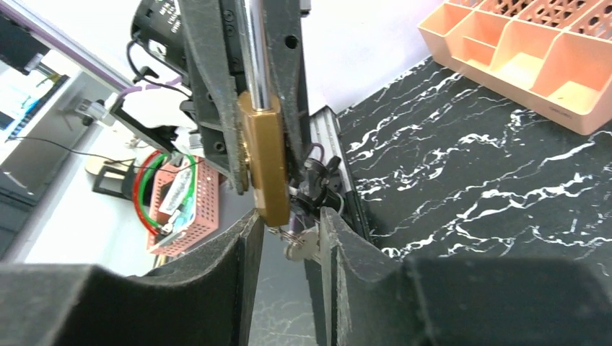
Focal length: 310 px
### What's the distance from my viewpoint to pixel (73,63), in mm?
616 mm from the camera.

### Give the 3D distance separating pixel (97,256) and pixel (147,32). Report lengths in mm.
Just about 2390 mm.

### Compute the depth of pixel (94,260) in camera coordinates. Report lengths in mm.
Its depth is about 2098 mm.

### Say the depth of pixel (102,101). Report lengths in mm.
Looks like 824 mm.

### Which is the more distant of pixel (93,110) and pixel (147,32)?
Pixel (93,110) is further away.

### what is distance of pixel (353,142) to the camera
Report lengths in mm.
Roughly 662 mm from the viewpoint.

